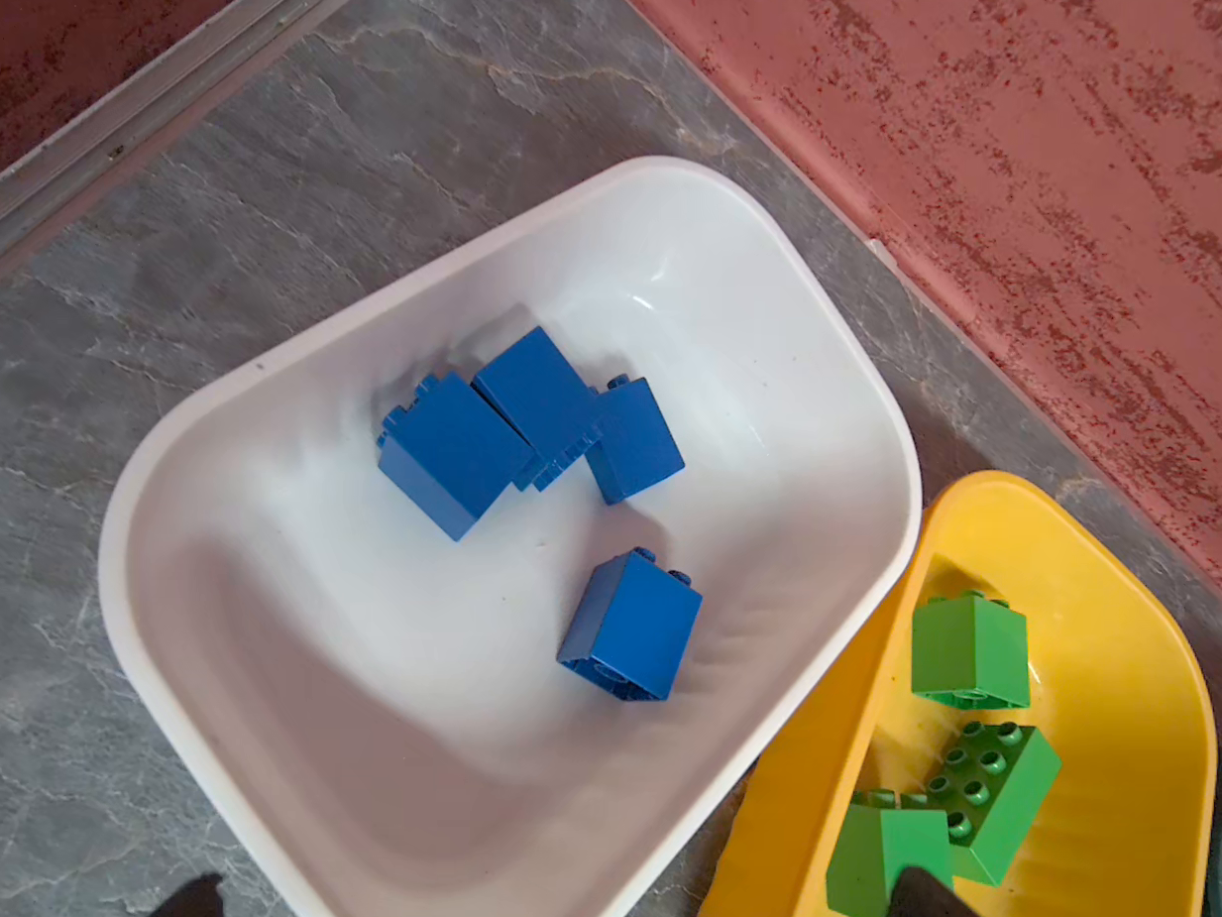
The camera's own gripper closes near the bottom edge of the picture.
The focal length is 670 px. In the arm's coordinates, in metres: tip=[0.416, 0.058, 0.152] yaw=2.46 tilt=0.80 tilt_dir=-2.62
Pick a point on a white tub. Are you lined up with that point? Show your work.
White tub: at (436, 762)
Where the gripper would land if lowered vertically: (402, 811)
Gap right in the picture ≈ 0.011 m
Gap up in the picture ≈ 0.014 m
Picture right, in the arm's axes = (cos(yaw), sin(yaw)) = (cos(2.46), sin(2.46)) = (-0.777, 0.630)
Picture up, in the arm's axes = (-sin(yaw), cos(yaw)) = (-0.630, -0.777)
Move = gap right × picture right + gap up × picture up = 0.011 × (-0.777, 0.630) + 0.014 × (-0.630, -0.777) = (-0.017, -0.004) m
Target = tip + move = (0.416, 0.058) + (-0.017, -0.004) = (0.399, 0.054) m
Distance to move = √((-0.017)² + (-0.004)²) = 0.017 m
Lined up (within 0.02 m)? 0.017 < 0.02, so yes
